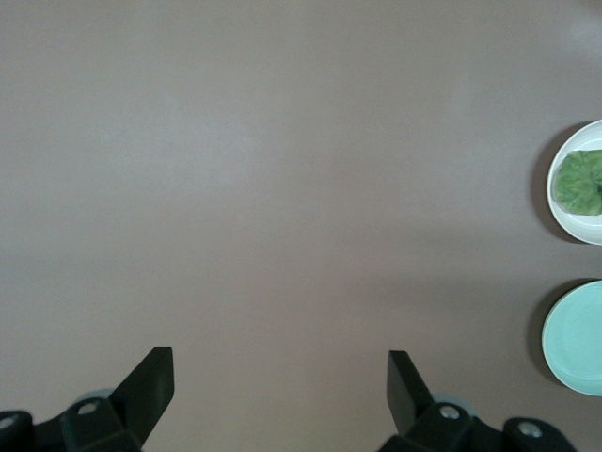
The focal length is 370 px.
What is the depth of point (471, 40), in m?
0.570
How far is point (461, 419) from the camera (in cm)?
10.1
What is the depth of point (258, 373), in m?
0.630
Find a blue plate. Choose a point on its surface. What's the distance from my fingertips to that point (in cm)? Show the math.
Where the fingertips would meet: pixel (281, 368), depth ≈ 16.4 cm
Blue plate: pixel (571, 338), depth ≈ 59.0 cm
Ahead = object depth − fingertip depth = 59.0 − 16.4 = 42.6 cm
Right of the fingertips ≈ 44.7 cm
Down from the fingertips ≈ 11.5 cm
Total distance = √(ahead² + right² + down²) = √(42.6² + 44.7² + 11.5²) = 62.8 cm
